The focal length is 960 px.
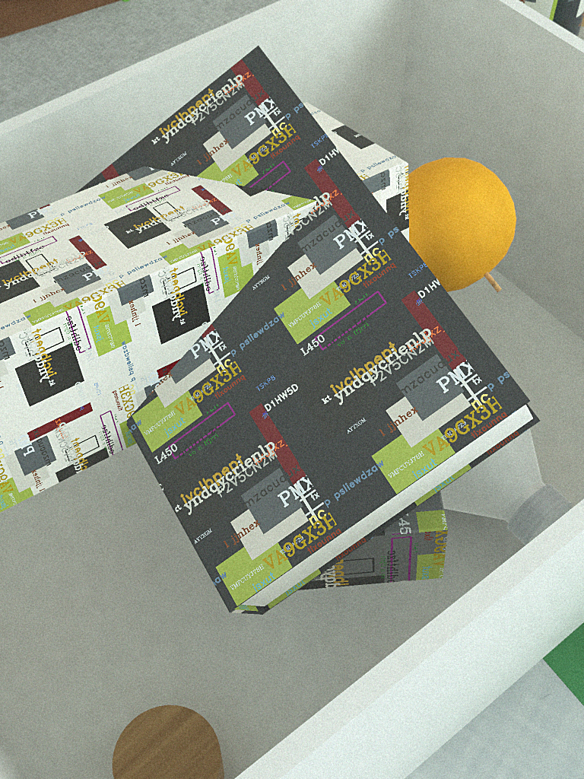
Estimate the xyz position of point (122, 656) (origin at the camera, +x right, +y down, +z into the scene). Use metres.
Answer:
(-0.081, 0.127, 0.457)

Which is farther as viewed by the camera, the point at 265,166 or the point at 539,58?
the point at 539,58

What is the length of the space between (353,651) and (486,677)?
0.290 feet

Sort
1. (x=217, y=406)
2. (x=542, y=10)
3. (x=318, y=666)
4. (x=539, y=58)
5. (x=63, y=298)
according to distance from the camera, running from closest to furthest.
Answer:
1. (x=63, y=298)
2. (x=217, y=406)
3. (x=318, y=666)
4. (x=539, y=58)
5. (x=542, y=10)

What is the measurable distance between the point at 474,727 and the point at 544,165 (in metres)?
0.296

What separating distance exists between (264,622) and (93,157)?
242 millimetres

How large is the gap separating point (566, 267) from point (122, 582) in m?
0.304

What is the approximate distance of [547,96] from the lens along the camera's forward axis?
0.498 m

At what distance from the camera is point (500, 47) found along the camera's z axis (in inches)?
19.96

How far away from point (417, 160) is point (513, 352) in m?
0.143

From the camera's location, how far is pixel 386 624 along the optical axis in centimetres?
46.7

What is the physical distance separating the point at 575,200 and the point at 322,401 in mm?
250

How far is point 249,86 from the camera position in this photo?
388 millimetres

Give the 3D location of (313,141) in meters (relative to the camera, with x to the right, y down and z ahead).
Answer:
(0.008, -0.096, 0.372)

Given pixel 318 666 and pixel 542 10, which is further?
pixel 542 10

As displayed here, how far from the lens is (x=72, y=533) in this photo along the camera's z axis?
49.6 cm

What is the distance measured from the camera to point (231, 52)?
481 millimetres

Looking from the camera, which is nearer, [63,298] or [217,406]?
[63,298]

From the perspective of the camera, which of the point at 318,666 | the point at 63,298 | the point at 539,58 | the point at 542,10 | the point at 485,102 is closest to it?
the point at 63,298

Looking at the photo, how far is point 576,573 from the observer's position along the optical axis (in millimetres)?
361

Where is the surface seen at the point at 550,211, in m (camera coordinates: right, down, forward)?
(0.146, -0.100, 0.540)

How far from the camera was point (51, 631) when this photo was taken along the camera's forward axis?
18.29 inches

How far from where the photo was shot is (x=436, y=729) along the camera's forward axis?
0.391 m
